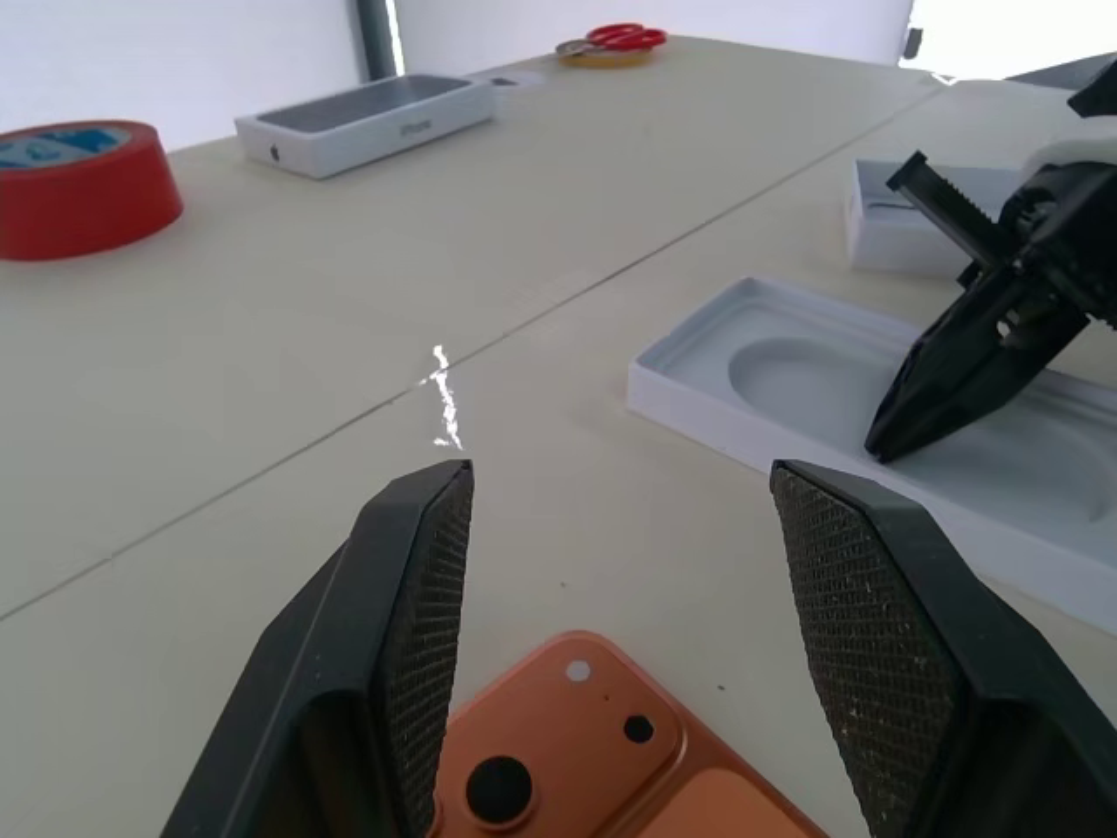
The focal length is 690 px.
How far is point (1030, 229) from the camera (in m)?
0.223
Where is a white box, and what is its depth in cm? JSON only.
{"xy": [320, 138], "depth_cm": 48.4}
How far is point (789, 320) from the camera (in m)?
0.310
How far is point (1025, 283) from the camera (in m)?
0.216
